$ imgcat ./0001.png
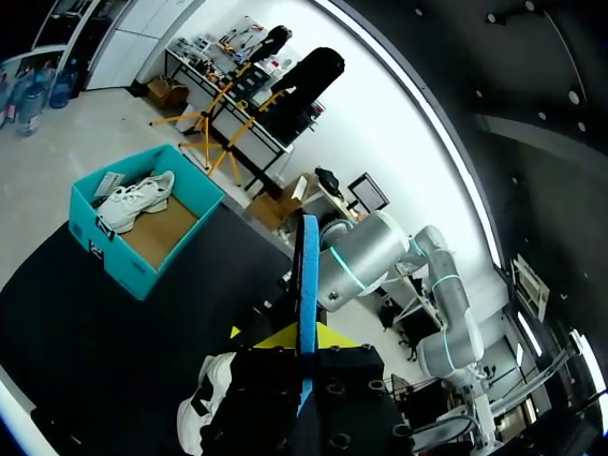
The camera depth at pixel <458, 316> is 0.45 m.
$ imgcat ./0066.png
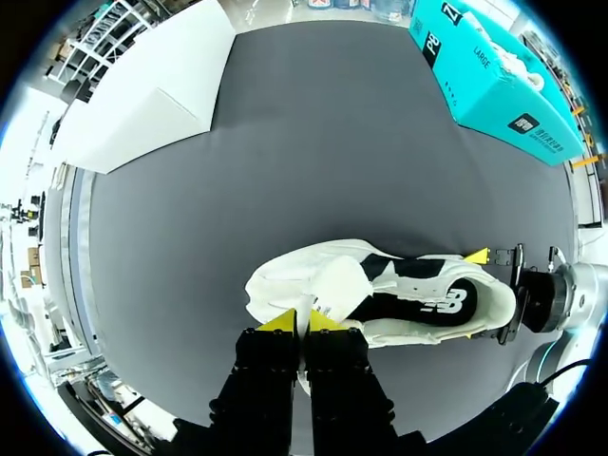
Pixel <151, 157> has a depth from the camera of 0.29 m.
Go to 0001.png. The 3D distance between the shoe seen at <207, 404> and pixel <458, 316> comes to 0.62 m.
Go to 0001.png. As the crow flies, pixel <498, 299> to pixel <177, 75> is 8.05 m.
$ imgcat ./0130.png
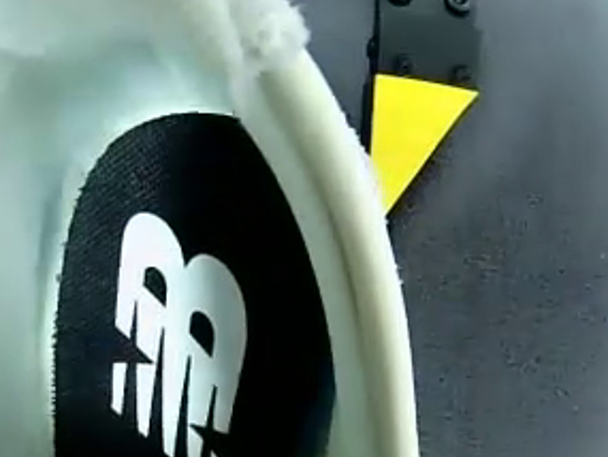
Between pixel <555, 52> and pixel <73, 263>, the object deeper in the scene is pixel <555, 52>.
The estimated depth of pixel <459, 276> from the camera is 0.13 m.
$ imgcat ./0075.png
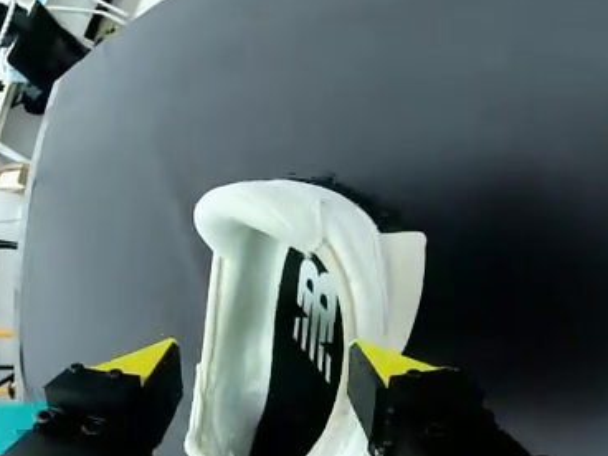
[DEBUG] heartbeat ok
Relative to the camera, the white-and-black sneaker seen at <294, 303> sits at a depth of 0.18 m.
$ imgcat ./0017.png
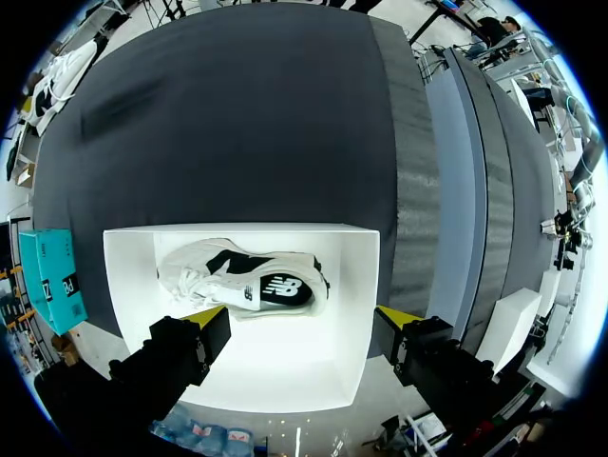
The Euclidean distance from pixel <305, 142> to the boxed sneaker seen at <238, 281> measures 0.26 m.
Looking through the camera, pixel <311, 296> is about 0.31 m away.
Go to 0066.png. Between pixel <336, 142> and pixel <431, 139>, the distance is 0.14 m.
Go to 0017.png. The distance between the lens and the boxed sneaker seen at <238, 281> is 0.26 m.
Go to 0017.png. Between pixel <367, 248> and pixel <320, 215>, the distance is 0.13 m.
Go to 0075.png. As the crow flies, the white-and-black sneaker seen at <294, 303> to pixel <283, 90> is 0.17 m.
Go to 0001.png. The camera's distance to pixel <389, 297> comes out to 4.14 m.
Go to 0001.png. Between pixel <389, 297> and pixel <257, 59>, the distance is 4.45 m.
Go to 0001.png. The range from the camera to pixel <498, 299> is 3.86 m.
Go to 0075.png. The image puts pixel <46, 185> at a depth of 0.54 m.
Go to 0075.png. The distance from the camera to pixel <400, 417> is 0.07 m.
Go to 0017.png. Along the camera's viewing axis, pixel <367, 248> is 0.24 m out.
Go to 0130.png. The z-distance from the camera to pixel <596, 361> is 0.12 m.
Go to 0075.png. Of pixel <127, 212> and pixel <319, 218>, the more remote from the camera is pixel <127, 212>.
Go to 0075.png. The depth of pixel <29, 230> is 0.57 m.
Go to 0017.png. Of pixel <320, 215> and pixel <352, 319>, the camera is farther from pixel <320, 215>.
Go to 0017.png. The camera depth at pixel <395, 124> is 0.35 m.
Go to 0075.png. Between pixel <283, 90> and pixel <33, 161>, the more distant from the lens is pixel <33, 161>.
